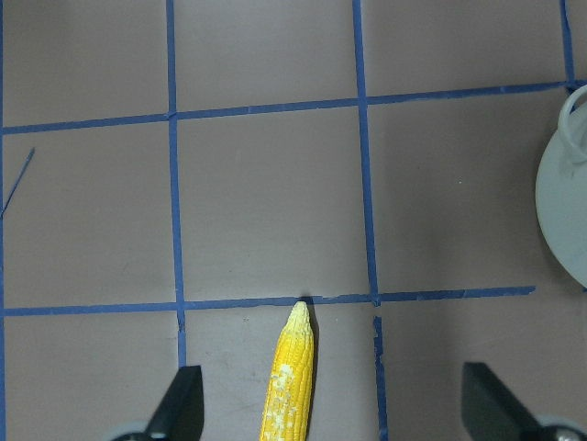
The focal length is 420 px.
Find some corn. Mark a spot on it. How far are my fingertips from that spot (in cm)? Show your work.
Where the fingertips would meet: pixel (328, 374), depth ≈ 16.0 cm
Corn: pixel (286, 411), depth ≈ 46.7 cm
Ahead = object depth − fingertip depth = 46.7 − 16.0 = 30.7 cm
Right of the fingertips ≈ -2.4 cm
Down from the fingertips ≈ 15.2 cm
Distance = √(ahead² + right² + down²) = √(30.7² + (-2.4)² + 15.2²) = 34.3 cm
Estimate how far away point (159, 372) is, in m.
0.52
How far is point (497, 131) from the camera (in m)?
0.50
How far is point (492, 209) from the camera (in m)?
0.50
